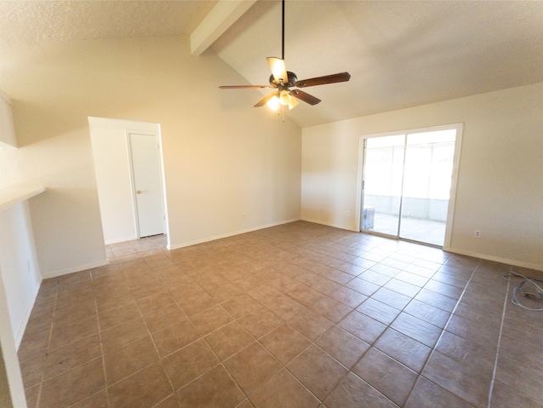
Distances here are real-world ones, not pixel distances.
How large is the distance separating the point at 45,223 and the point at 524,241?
662 cm

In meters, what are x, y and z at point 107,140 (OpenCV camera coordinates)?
(-3.15, -1.21, 4.15)

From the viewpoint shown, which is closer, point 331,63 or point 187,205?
point 331,63

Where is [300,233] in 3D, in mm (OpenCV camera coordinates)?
(643, 674, 4874)

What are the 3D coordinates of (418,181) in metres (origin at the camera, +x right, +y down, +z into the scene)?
(4.14, -0.65, 6.08)

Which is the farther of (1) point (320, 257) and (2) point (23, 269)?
(1) point (320, 257)

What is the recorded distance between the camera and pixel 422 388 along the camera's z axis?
1420mm

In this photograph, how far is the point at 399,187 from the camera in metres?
4.51

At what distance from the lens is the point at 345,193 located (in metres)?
5.16

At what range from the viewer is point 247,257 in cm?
358

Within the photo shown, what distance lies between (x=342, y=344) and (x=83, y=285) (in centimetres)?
310

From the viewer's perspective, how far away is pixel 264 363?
1.61m

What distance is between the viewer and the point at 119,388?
56.1 inches

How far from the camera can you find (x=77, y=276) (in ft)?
9.68

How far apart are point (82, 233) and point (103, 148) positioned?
6.18ft

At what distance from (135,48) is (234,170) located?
246 centimetres

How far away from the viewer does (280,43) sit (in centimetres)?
336

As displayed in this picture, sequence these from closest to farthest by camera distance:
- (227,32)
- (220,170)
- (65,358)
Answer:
(65,358)
(227,32)
(220,170)

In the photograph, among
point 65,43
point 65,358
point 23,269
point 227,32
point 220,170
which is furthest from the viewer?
point 220,170

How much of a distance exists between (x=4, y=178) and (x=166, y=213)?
6.22 ft

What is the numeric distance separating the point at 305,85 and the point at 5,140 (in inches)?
124

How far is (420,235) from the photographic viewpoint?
468 centimetres

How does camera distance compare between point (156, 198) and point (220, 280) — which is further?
point (156, 198)
